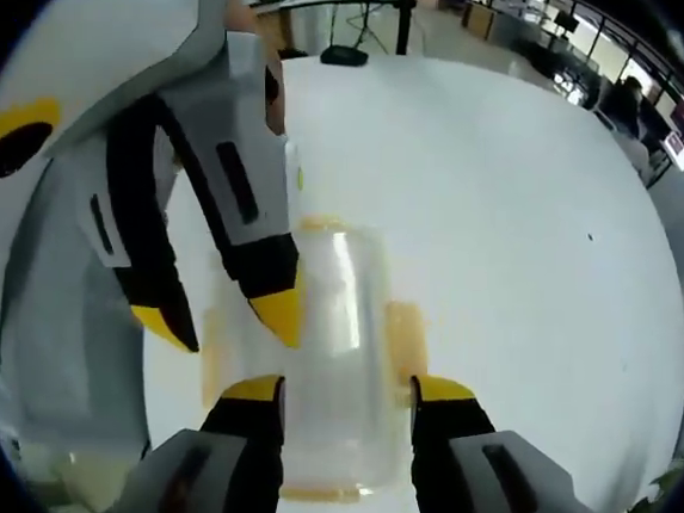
I'm trying to figure out if the spot at (387, 218) or the spot at (368, 376) is closer to the camera. Which?
Answer: The spot at (368, 376).
I'm trying to figure out if the spot at (379, 286) or the spot at (293, 105) is closer to the camera. Which?
Answer: The spot at (379, 286).
How much distance separates the camera from the spot at (463, 208)?
Answer: 10.0 inches.
I want to know how far the spot at (210, 255) is from the camera.
Answer: 9.3 inches.
Is the spot at (501, 227) in excess of 20 inches from the lens? True or false?
Answer: False.
